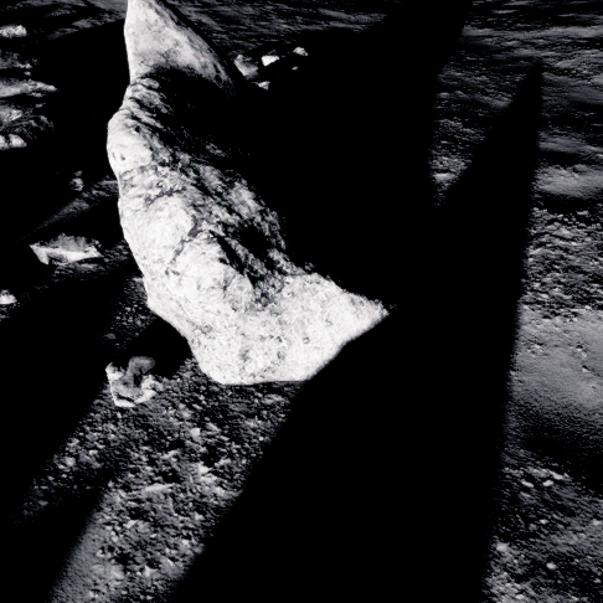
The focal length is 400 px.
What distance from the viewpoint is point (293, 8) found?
11396 mm

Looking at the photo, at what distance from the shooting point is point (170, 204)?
281cm

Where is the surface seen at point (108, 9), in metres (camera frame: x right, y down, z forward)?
(-5.10, -7.73, 11.60)

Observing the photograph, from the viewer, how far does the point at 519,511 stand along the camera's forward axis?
247 cm

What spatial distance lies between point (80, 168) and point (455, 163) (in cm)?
499

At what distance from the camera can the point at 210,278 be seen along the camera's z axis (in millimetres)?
2835

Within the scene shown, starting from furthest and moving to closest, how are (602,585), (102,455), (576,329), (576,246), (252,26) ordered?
(252,26)
(576,246)
(576,329)
(102,455)
(602,585)

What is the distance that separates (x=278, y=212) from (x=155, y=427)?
6.40 ft

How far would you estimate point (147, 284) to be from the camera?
12.2 ft

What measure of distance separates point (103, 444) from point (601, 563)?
11.4 ft

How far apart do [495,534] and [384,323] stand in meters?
1.71

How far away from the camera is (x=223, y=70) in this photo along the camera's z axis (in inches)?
141

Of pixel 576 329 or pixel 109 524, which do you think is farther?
pixel 576 329

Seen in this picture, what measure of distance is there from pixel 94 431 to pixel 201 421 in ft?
2.66

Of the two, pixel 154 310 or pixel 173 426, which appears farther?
pixel 154 310

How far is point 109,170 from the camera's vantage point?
565 cm

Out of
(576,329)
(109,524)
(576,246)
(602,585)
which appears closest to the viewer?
(602,585)

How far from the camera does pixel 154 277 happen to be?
314 cm

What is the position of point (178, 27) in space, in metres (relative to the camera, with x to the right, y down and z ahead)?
(-0.99, -2.20, 3.47)

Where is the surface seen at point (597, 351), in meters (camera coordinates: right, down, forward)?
(2.51, 0.43, 3.17)

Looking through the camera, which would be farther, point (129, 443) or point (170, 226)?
point (129, 443)

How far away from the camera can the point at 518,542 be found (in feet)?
7.72

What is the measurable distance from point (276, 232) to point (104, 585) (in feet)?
8.69
